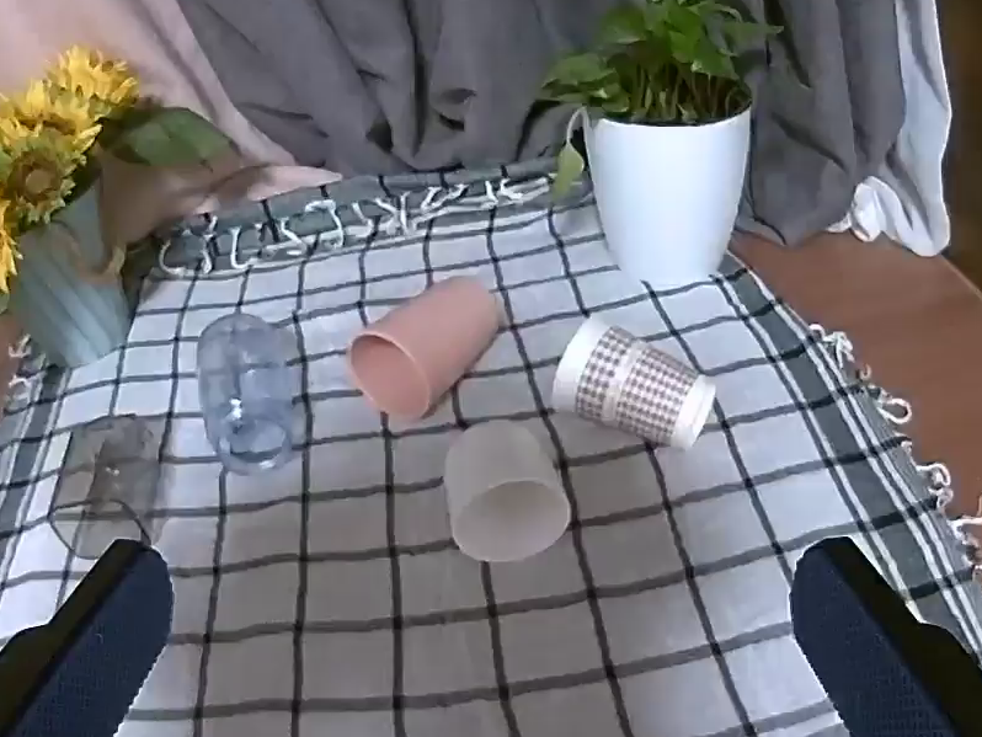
Question: If you measured straight from the sunflower vase at (76,283) to the frosted white cup at (503,492) with a ruler, what would you get? (Unit: centimeters) Tell me briefly.
Answer: Best guess: 44.1 cm.

Question: What is the distance between the patterned paper cup at (633,382) and the pink cup at (423,341), measured point to point? (Unit: centimeters) Tell me briefly.
Answer: Just about 14.7 cm.

Question: Please work out how wide the patterned paper cup at (633,382) is. (Unit: centimeters) Tell me briefly.
Answer: Somewhere near 5.9 cm.

Question: The checked cloth is how far from the camera? (Unit: centimeters) Tell me briefly.
Answer: 39.1 cm or so.

Question: Would you mind estimating how wide the white plant pot is? (Unit: centimeters) Tell me briefly.
Answer: Just about 12.1 cm.

Question: Please check if the frosted white cup at (503,492)'s width goes beyond 3 cm.
Answer: Yes

